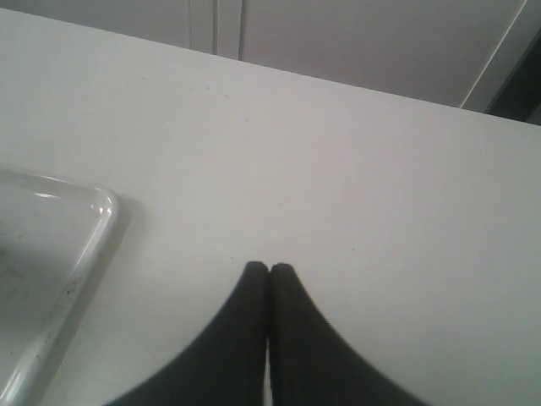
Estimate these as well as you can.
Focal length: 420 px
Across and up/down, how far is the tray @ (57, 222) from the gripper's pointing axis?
left by 16.7 centimeters, then down by 7.3 centimeters
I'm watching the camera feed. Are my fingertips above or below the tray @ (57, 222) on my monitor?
below
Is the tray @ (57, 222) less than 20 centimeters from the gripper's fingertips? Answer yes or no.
no
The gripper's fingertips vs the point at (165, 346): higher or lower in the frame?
higher
